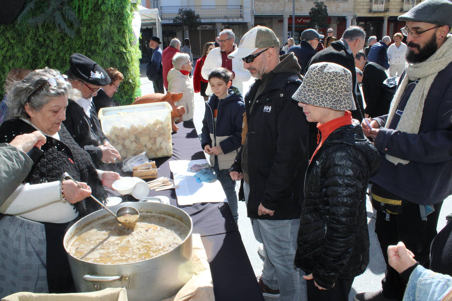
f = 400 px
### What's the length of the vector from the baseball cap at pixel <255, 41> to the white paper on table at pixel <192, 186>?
89.3 centimeters

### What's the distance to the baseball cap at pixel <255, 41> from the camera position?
199.5 centimeters

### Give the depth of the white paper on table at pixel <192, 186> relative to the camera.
232.1 centimeters

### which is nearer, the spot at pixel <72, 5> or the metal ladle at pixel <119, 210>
the metal ladle at pixel <119, 210>

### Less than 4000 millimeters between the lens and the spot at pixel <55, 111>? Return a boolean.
true

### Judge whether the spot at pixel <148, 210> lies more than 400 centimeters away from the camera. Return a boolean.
false

